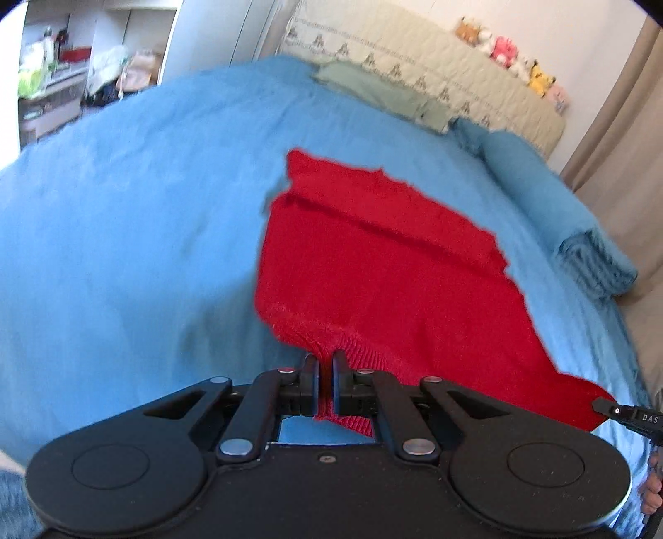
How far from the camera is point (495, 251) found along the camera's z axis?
56.7cm

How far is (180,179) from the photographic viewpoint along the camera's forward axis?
352mm

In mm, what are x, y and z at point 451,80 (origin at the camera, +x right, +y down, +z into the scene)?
(688, -1168, 1353)

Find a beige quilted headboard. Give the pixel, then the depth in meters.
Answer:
(435, 78), 1.367 meters

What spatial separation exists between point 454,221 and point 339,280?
36.8 centimetres

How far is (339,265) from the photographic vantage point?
357mm

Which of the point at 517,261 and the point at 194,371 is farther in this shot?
the point at 517,261

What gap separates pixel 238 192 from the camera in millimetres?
382

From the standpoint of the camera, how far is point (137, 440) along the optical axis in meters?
0.055

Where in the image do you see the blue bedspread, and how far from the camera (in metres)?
[124,231], 0.263 metres

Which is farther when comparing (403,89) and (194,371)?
(403,89)

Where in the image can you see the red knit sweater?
(394, 265)

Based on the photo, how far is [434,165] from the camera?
0.850 m

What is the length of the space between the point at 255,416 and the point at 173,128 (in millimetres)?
541

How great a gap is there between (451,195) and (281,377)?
0.746m

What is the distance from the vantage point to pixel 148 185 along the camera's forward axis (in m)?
0.321

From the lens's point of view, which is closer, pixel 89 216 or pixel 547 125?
pixel 89 216

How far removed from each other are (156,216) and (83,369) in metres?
0.187

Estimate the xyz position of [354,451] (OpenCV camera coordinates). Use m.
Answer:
(0.005, 0.036, 0.061)

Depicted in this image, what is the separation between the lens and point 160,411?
74 millimetres
